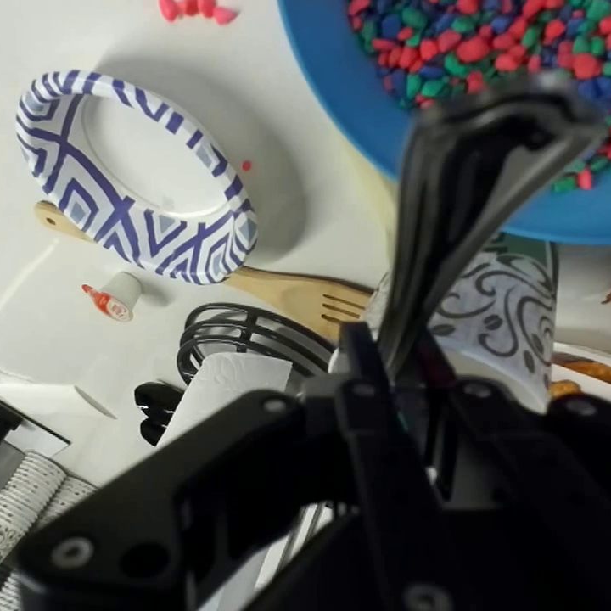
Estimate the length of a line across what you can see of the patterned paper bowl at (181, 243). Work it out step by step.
Real size ≈ 14.5 cm
Edges: (22, 98), (250, 250)
Apparent size = √((250 - 22)² + (250 - 98)²) = 274 px
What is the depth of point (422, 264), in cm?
12.9
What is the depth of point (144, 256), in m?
0.414
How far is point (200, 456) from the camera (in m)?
0.104
